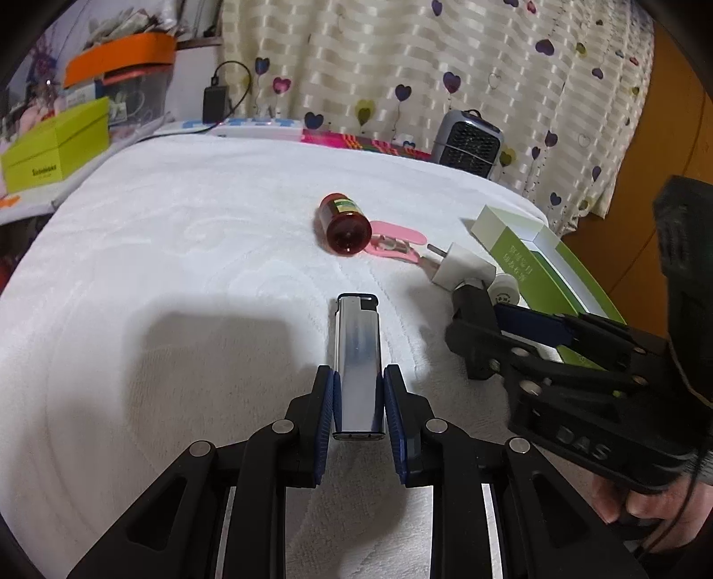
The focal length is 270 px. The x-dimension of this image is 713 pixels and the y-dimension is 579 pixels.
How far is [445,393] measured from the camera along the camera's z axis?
141 mm

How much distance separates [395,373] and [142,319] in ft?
0.44

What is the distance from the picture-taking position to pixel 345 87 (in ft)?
1.64

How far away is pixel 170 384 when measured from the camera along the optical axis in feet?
0.34

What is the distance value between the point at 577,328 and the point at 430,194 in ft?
0.81

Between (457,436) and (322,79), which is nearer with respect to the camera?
(457,436)

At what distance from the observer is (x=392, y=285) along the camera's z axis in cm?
18.7

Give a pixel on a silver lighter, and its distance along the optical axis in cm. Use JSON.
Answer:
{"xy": [357, 356], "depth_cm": 12.2}

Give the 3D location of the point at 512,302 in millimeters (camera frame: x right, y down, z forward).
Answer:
(123, 0, 192)

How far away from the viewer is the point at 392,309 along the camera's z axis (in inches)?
6.78

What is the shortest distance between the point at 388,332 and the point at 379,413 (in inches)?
2.43

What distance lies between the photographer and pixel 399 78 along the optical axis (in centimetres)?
47.4

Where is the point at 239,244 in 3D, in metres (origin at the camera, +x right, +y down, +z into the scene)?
(-0.079, -0.039, 0.172)

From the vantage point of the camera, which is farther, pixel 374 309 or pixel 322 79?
pixel 322 79

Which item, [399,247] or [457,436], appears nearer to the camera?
[457,436]

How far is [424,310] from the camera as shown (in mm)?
180

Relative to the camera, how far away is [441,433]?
0.236 feet

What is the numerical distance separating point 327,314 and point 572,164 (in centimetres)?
103.2
